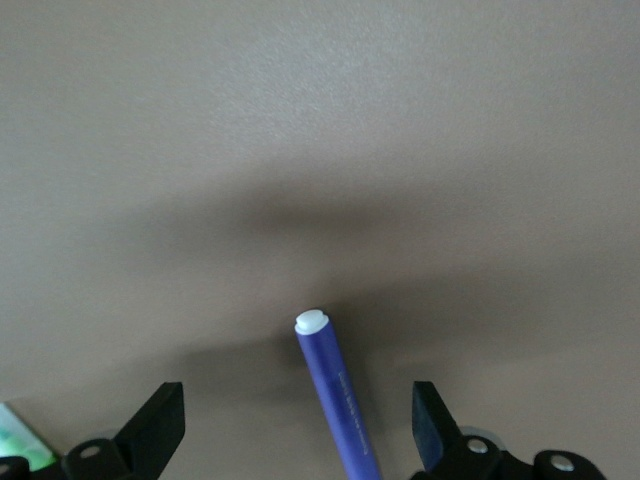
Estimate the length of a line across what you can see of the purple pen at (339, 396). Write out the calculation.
Real size ~ 1.5 cm
Edges: (321, 402), (353, 392)
Size in pixels = sqrt((353 - 321)**2 + (402 - 392)**2) = 34 px
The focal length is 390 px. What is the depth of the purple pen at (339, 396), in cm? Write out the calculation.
Distance from the camera = focal length * real size / size in pixels = 390 * 1.5 / 34 = 17.2 cm
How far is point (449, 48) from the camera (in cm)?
14.9
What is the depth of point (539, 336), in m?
0.177
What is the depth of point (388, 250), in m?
0.167
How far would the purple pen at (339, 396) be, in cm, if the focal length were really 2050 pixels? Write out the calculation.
Distance from the camera = focal length * real size / size in pixels = 2050 * 1.5 / 34 = 90.4 cm
